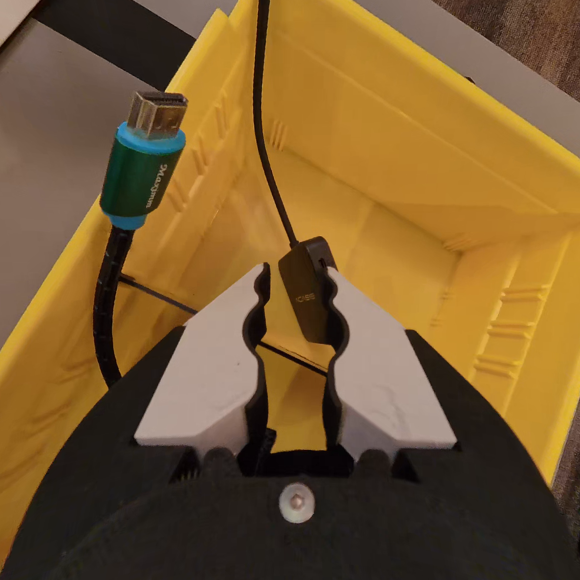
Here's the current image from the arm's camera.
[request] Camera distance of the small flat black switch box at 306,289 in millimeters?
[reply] 175 millimeters
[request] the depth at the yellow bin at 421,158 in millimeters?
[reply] 174 millimeters
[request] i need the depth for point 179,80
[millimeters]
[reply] 113 millimeters
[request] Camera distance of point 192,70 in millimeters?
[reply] 115 millimeters
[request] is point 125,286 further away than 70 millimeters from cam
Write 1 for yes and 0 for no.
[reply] 1
